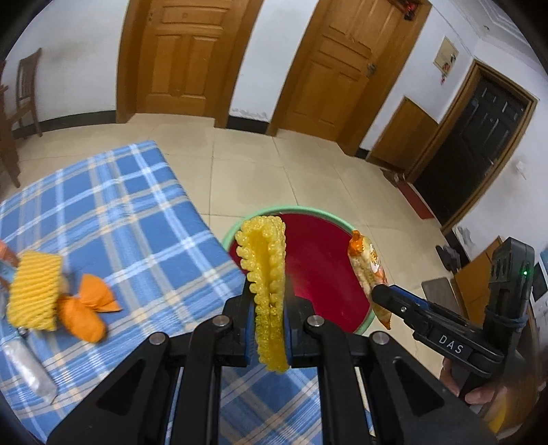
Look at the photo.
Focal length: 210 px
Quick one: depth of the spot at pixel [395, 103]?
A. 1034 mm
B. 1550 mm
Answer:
B.
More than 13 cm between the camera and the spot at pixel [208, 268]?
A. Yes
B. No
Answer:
A.
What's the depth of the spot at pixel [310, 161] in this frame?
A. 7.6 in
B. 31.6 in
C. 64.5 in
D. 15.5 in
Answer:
C.
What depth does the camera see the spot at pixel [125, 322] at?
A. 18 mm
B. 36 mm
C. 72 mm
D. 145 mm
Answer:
D.
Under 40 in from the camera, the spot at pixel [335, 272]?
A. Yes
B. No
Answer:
A.
